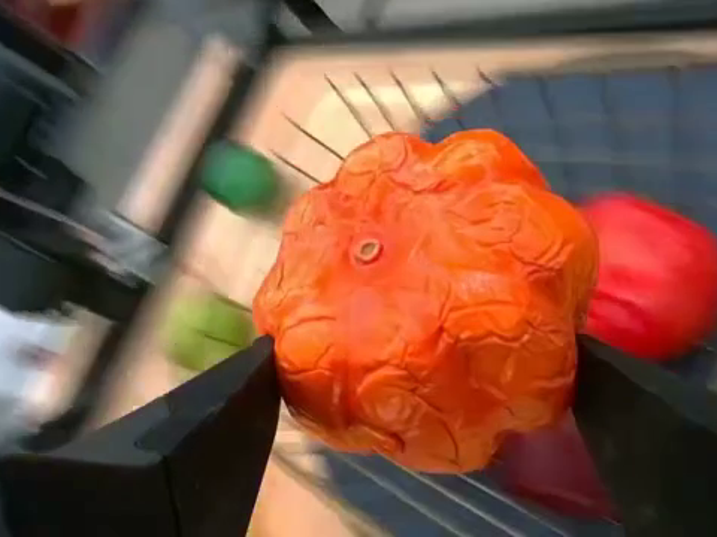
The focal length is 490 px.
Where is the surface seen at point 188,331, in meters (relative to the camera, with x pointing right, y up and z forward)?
(-0.149, -0.056, 0.427)

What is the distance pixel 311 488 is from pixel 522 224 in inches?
13.18

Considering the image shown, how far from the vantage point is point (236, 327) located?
1.451 feet

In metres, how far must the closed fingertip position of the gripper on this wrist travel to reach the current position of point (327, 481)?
0.290

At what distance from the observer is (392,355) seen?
0.088 m

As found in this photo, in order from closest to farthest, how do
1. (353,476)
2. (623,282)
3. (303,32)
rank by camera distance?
(623,282) → (353,476) → (303,32)

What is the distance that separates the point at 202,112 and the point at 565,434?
643mm

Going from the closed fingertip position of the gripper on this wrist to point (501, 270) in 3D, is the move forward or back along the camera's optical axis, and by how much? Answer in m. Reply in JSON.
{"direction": "back", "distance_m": 0.019}

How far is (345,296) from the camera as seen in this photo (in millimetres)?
98

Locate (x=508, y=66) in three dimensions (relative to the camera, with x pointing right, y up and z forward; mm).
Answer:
(124, 167, 395)

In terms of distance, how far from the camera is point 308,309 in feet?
0.325

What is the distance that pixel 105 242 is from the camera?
681mm

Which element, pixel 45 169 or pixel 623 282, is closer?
pixel 623 282

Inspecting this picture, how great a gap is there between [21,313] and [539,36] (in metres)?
0.557

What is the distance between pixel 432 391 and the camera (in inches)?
3.45

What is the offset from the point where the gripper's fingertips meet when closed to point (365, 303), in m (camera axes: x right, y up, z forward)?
(-0.013, 0.012, -0.014)

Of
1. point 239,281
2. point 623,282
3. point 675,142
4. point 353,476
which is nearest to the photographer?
point 623,282

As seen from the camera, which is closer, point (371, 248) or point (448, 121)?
point (371, 248)

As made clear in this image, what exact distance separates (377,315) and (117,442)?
48mm

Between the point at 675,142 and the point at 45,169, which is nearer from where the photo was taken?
the point at 675,142

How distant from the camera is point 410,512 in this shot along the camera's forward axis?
31.2 cm

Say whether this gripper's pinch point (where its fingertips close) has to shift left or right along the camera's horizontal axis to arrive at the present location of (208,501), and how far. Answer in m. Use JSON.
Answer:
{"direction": "left", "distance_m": 0.036}

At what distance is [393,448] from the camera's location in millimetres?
94

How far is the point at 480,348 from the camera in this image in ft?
0.281

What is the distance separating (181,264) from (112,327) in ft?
0.380

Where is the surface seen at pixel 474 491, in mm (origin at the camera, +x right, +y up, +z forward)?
(71, -137, 292)

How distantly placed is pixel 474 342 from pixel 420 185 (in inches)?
1.44
